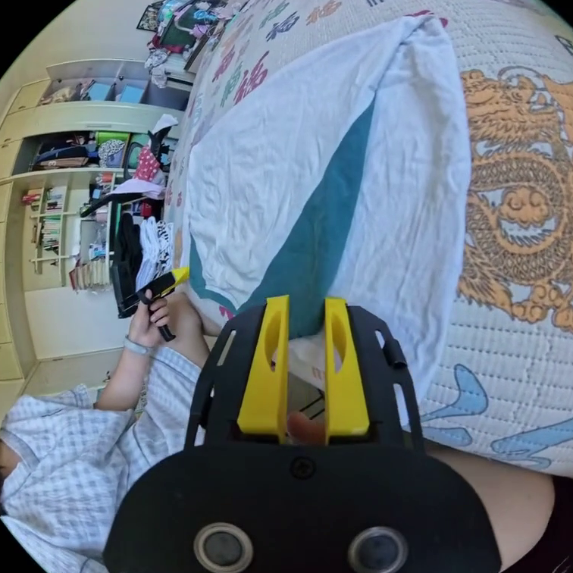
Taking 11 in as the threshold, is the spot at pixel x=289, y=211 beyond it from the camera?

No

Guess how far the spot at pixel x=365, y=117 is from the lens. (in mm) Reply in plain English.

The z-distance from the camera to the spot at pixel x=365, y=117 is 114 mm.

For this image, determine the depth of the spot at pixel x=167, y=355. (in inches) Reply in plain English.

The spot at pixel x=167, y=355 appears at a camera distance of 17.0 in.

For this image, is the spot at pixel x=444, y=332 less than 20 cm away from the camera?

Yes

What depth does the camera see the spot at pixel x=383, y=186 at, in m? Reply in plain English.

From the lens, the spot at pixel x=383, y=186 is about 0.117 m away.

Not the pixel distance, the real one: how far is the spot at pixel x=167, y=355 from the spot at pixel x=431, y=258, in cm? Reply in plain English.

The straight-line distance between the spot at pixel x=167, y=355 and the spot at pixel x=431, y=258 is 51.6 cm.

